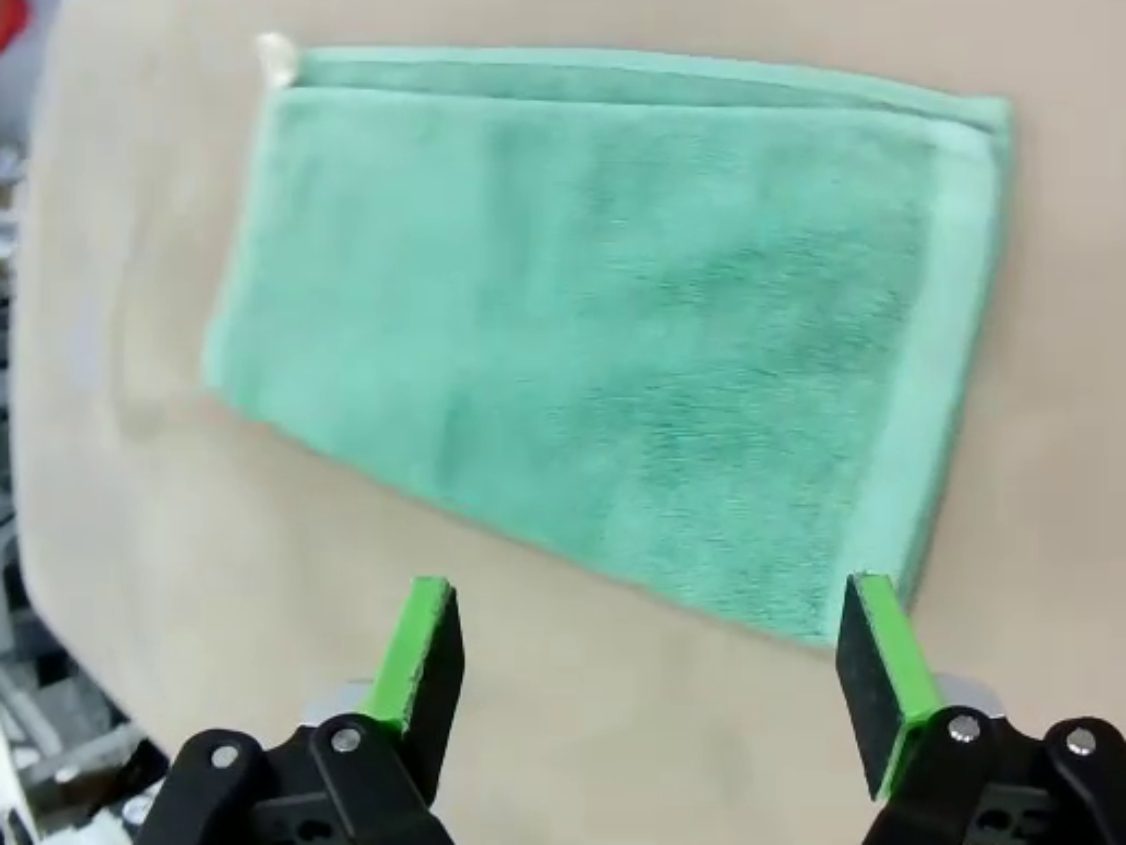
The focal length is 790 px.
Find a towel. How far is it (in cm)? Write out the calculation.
Position in the image: (620, 311)
Opposite edges: (541, 543), (661, 55)
Size in the image = √((661 - 541)² + (543 - 55)²) = 503 px
Actual size ≈ 18.6 cm
Depth = focal length × actual size / size in the image = 790 × 18.6 / 503 = 29.2 cm
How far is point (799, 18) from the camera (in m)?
0.236
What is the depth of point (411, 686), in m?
0.114
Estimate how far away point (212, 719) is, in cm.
45.2
